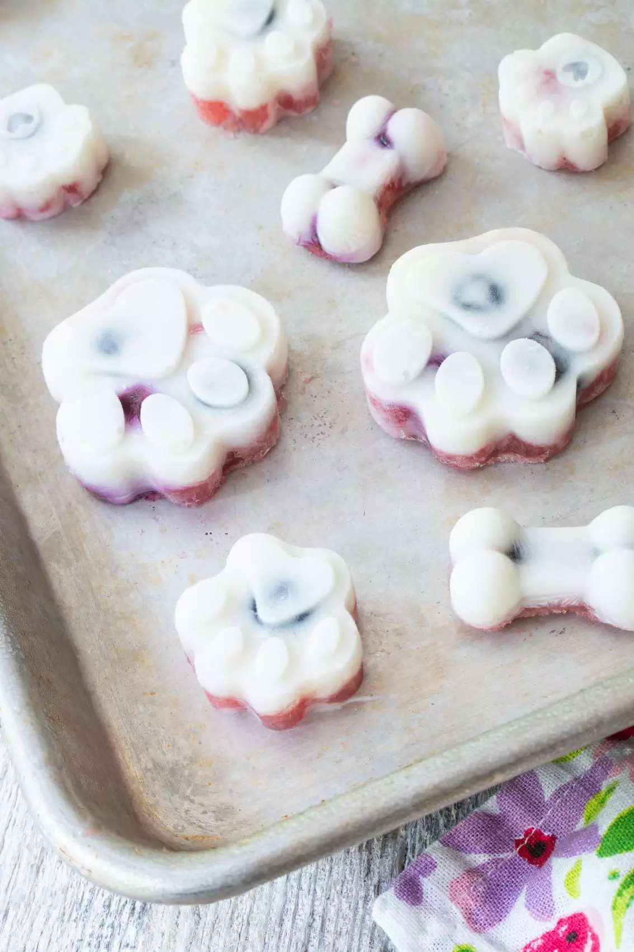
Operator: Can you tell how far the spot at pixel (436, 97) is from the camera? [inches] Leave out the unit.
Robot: 15
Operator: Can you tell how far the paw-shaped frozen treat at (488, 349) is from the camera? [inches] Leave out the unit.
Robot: 13
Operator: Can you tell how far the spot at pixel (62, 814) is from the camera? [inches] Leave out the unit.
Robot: 12
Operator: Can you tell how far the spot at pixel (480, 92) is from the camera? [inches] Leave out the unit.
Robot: 15
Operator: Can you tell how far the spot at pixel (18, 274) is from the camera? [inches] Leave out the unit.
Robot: 15
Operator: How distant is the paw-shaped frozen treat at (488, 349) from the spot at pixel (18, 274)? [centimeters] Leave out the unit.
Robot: 11
